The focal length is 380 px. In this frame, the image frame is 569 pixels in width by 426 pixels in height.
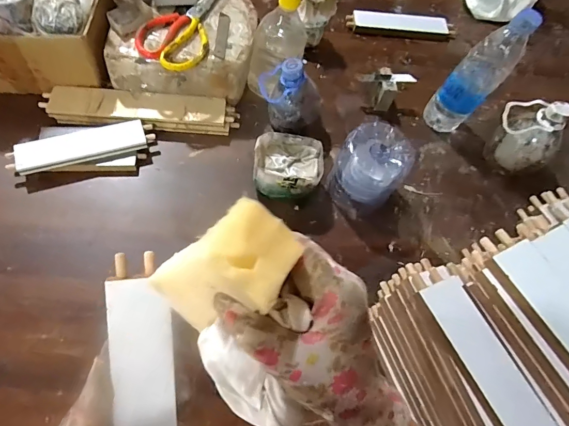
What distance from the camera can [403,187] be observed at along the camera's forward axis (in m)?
0.65

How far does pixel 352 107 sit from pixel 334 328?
561 mm

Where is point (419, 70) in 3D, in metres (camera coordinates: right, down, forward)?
(0.255, -0.275, 0.778)

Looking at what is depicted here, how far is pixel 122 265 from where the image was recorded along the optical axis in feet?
0.85

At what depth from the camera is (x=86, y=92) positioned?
23.00 inches

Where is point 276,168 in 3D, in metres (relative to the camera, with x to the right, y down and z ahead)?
(-0.016, -0.066, 0.564)

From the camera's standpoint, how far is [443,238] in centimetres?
62.1

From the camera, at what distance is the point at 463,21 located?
0.88 m

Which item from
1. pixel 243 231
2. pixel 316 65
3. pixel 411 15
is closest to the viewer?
pixel 243 231

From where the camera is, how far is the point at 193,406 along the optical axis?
44.5 centimetres

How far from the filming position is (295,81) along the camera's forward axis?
570mm

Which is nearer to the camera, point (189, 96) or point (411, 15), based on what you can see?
point (189, 96)

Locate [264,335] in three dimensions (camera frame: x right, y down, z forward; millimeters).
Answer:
(-12, 69, 209)

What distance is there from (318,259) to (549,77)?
2.824 ft

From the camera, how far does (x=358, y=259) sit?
22.94 inches

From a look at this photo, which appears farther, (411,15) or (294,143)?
(411,15)

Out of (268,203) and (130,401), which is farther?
(268,203)

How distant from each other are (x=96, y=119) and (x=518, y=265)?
58.6cm

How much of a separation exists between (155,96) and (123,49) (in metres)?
0.08

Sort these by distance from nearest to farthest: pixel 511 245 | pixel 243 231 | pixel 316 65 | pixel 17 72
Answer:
1. pixel 243 231
2. pixel 511 245
3. pixel 17 72
4. pixel 316 65

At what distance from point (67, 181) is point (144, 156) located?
0.408 feet

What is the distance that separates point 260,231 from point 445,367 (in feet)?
1.00

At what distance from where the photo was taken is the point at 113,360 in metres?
0.26
